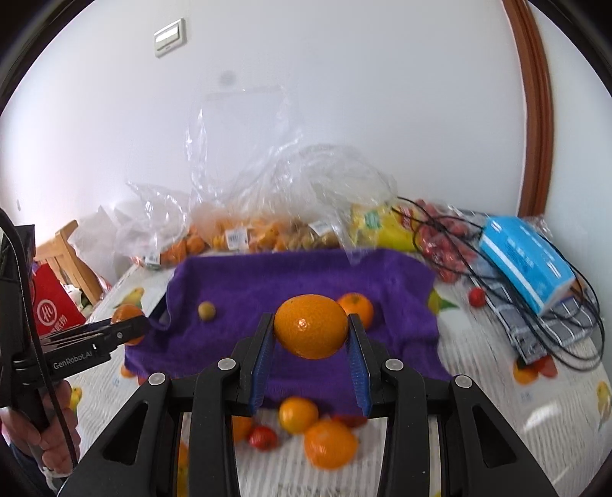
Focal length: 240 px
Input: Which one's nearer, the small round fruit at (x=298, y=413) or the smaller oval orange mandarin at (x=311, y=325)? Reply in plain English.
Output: The smaller oval orange mandarin is nearer.
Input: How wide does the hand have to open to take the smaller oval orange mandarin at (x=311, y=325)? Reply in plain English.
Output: My estimate is 3.4 centimetres.
